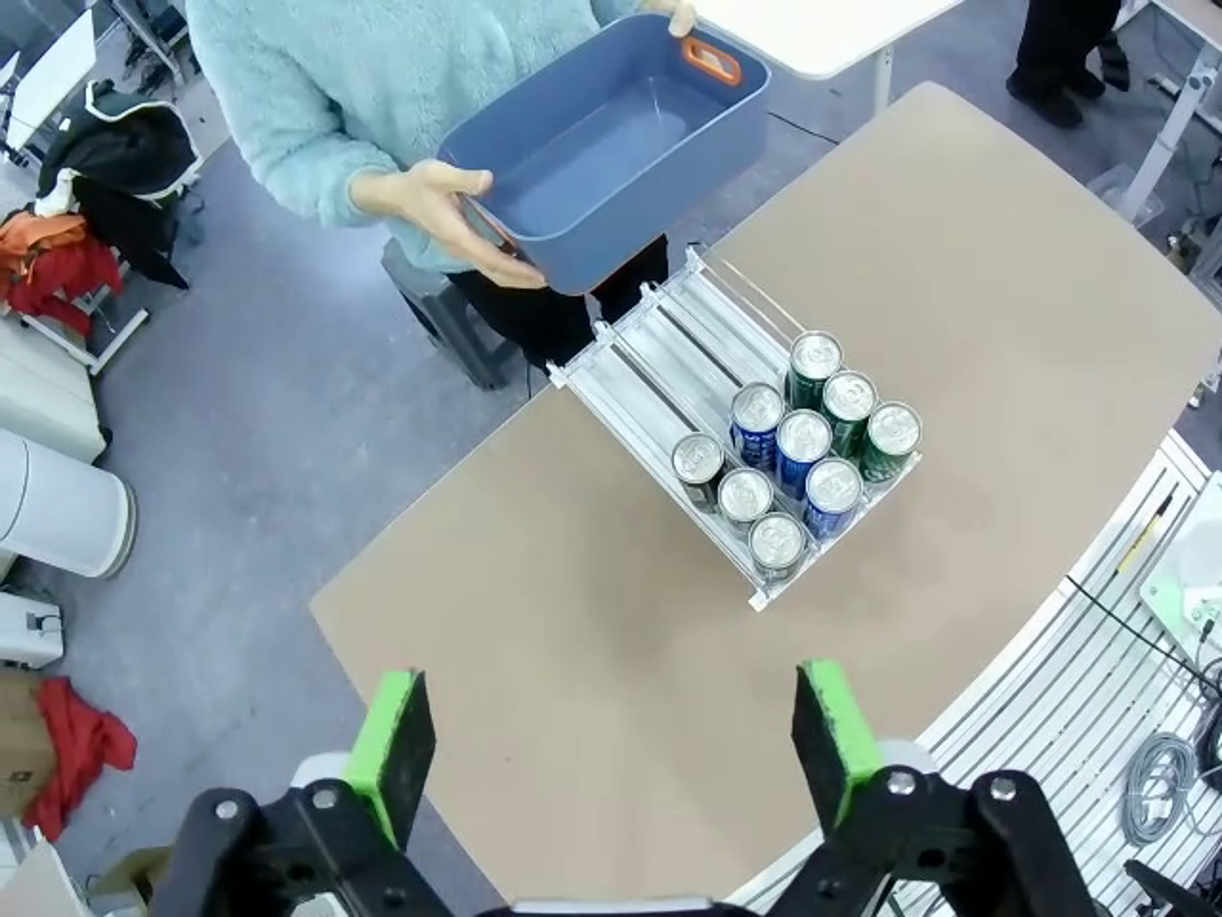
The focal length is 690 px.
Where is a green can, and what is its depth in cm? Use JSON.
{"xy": [892, 430], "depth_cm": 60.1}
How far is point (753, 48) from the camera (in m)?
0.982
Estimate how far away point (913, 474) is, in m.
0.720
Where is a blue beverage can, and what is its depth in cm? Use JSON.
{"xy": [757, 409], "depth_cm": 63.7}
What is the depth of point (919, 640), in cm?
67.0
